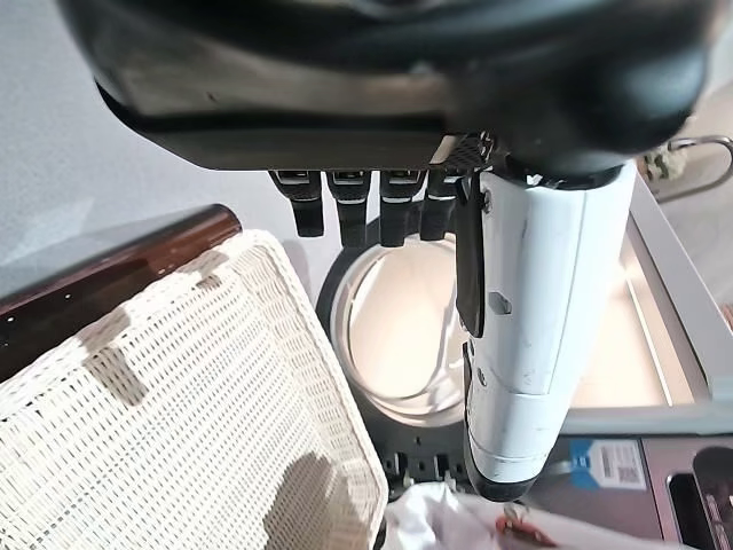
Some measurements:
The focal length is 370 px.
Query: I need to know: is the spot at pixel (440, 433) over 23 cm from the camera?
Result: yep
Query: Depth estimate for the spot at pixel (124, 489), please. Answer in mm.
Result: Looks like 249 mm.
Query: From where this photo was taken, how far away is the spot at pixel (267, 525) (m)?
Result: Close to 0.339 m.
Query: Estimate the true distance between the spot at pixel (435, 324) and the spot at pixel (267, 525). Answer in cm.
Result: Approximately 27.0 cm.
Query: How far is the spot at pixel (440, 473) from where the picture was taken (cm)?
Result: Estimated at 44.7 cm.
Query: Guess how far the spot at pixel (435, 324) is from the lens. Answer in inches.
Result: I'd estimate 18.3 in.
